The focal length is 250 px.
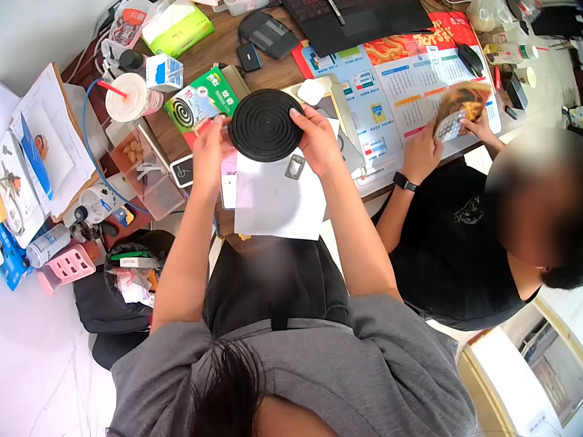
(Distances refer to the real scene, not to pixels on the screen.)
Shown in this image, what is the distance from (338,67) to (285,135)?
245 mm

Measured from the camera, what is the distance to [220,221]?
0.581 metres

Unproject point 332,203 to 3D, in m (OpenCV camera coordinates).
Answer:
(0.065, -0.024, 0.392)

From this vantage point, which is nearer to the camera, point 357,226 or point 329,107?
point 357,226

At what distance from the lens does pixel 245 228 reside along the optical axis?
1.912 ft

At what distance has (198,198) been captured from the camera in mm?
334

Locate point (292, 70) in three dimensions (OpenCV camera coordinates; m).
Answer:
(0.008, -0.319, 0.462)

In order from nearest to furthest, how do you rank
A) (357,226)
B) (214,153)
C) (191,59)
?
(214,153), (357,226), (191,59)

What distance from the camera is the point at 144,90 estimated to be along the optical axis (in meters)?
0.339

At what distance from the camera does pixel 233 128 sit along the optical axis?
1.174 feet

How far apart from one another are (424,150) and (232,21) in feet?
1.631

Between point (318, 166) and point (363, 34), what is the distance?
1.178 feet

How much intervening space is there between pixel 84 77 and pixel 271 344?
2.630 ft

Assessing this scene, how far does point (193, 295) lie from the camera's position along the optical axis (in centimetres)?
33.0

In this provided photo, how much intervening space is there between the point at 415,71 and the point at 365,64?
0.458 feet

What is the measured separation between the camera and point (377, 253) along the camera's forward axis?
0.363m

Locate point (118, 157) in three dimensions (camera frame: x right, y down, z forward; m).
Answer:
(-0.443, -0.165, 0.506)

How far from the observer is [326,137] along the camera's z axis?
357mm

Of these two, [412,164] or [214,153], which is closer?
[214,153]

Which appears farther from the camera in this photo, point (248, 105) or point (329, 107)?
point (329, 107)

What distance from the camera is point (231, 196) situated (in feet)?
1.797

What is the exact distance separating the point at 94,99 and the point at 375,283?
81.2 centimetres

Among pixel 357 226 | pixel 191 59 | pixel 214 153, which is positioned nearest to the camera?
pixel 214 153
